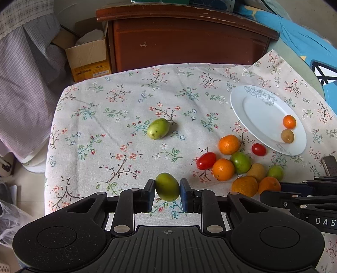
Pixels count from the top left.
Depth estimate for the green fruit at (x=167, y=186), please. Report lengths in centimeters. Return JSON. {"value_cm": 13.4}
Please give distance of pixel (x=85, y=122) from the green fruit at (x=167, y=186). Report lengths in centimeters. Return JSON. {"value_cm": 19.2}
Give me the direct distance from pixel (x=187, y=45) to pixel (x=212, y=183). Report lengths in centimeters. Return JSON. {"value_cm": 31.1}
